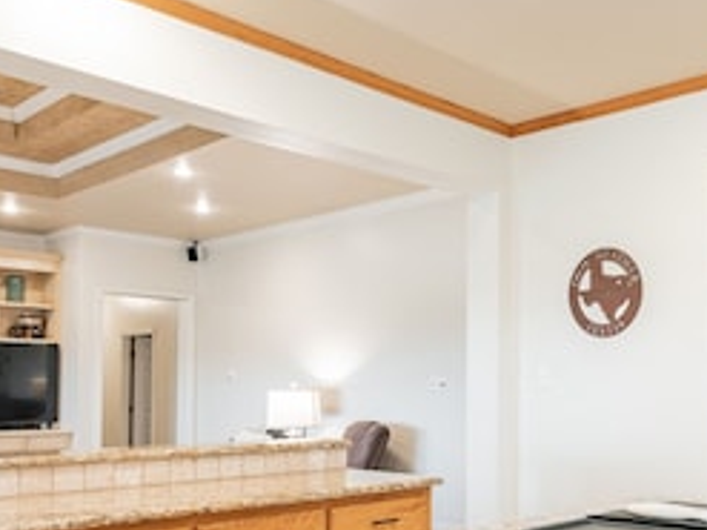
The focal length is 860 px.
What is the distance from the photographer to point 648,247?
376 cm

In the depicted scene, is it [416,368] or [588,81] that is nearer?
[588,81]

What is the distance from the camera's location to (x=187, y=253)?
848cm

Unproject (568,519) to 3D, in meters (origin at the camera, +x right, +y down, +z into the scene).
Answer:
(0.54, 0.65, 2.08)

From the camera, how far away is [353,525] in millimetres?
3158

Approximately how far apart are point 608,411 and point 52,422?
5342 mm

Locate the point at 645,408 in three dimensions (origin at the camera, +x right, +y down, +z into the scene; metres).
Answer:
(1.31, 0.64, 3.67)

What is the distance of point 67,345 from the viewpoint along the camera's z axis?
7.80 meters

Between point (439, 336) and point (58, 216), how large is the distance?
10.5ft

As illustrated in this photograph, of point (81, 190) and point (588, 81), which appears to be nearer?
point (588, 81)

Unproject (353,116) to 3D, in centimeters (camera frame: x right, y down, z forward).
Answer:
(3, -62, 384)

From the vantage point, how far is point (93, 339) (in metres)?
7.75

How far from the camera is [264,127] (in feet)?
11.7

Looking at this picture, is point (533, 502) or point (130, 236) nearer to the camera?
point (533, 502)

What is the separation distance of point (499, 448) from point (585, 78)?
181 centimetres

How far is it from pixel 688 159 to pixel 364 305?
11.2 feet

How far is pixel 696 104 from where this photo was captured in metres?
3.66

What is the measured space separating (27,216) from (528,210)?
4.55m

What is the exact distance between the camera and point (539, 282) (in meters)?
4.26

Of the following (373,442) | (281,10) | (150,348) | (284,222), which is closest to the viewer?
(281,10)

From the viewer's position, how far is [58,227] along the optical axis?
26.1 feet

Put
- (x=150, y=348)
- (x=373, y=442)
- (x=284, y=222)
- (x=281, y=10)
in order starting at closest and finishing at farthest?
(x=281, y=10)
(x=373, y=442)
(x=284, y=222)
(x=150, y=348)

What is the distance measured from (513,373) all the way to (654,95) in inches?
59.5
